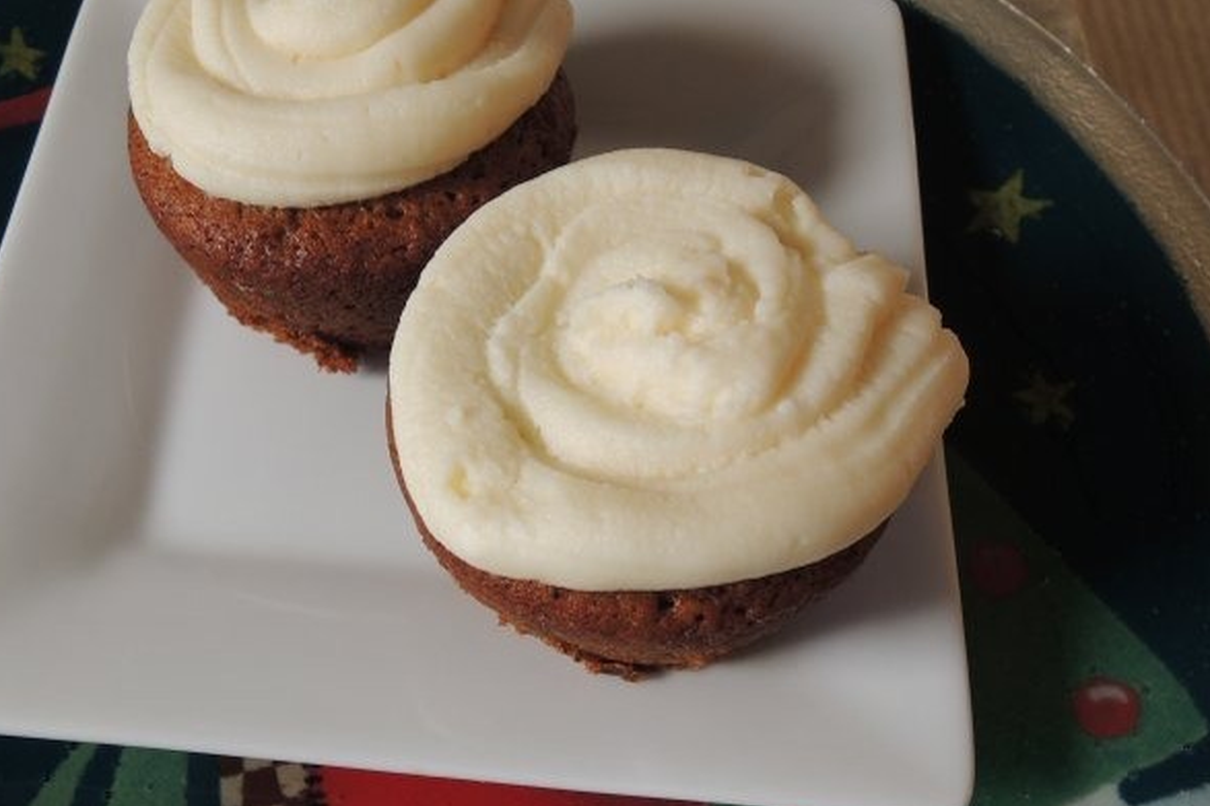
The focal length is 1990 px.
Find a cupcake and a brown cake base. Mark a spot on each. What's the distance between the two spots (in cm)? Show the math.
Cupcake: pixel (660, 405), depth ≈ 24.7 cm
Brown cake base: pixel (646, 613), depth ≈ 25.1 cm
Offset across the image ≈ 2.6 cm
Depth offset = 25.1 - 24.7 = 0.4 cm
Straight-line distance = sqrt(offset across the image^2 + depth offset^2) = sqrt(2.6^2 + 0.4^2) = 2.6 cm
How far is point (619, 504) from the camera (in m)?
0.242
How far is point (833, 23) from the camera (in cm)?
33.3
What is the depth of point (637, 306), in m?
0.249
